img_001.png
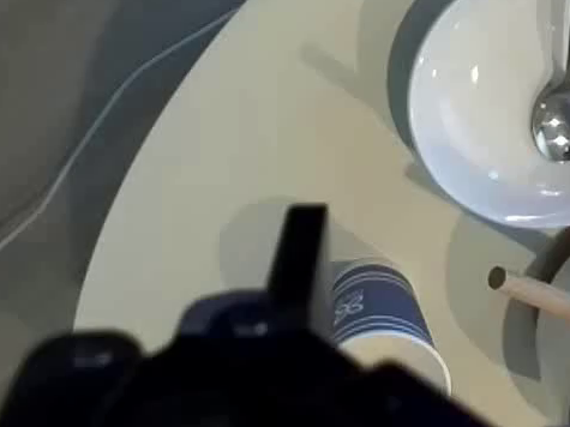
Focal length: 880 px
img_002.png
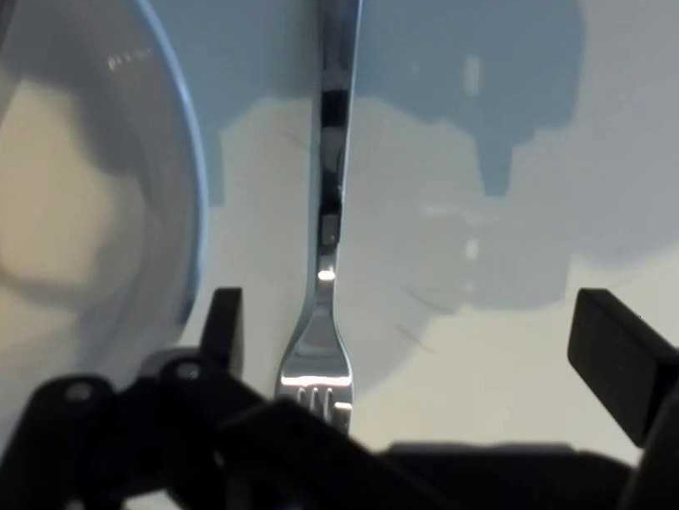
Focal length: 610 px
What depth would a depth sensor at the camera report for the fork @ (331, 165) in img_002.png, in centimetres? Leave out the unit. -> 19.5
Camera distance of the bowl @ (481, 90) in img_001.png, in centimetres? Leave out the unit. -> 55.6
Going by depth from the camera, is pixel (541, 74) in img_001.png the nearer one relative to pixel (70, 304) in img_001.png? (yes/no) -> yes
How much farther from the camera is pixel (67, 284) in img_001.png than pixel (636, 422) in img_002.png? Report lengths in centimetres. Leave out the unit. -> 138.5
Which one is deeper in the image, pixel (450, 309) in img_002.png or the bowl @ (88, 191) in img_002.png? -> pixel (450, 309) in img_002.png
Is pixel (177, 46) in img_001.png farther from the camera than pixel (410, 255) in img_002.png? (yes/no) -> yes
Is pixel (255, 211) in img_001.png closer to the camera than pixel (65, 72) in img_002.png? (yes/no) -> no
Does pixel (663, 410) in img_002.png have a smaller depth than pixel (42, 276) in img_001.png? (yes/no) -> yes
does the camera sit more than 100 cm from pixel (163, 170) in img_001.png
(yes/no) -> no
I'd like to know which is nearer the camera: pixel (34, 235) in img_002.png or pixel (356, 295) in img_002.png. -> pixel (34, 235) in img_002.png
